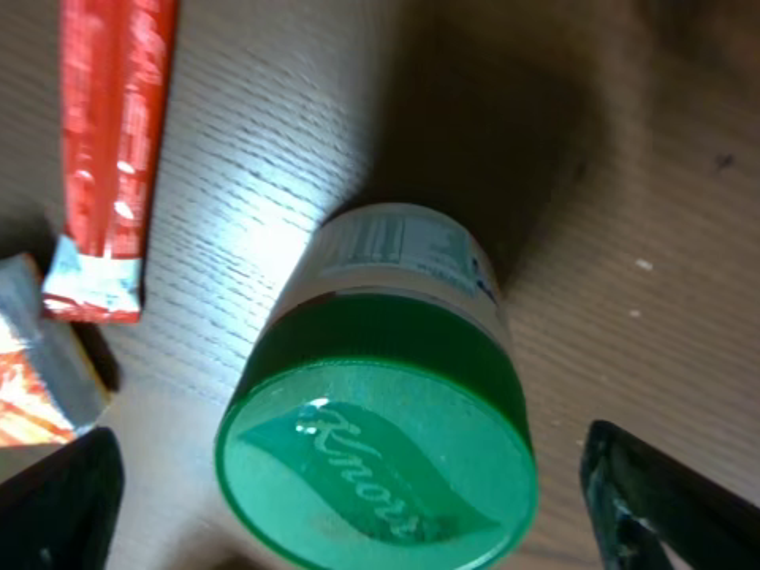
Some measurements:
For someone standing opposite the camera and facing it, is the red packet near (117, 30) to their left or right of the green lid?
A) left
B) right
B) right
From the camera's viewpoint, on which side of the red packet near (117, 30) is the green lid located: right or left?
A) left
B) right
B) right
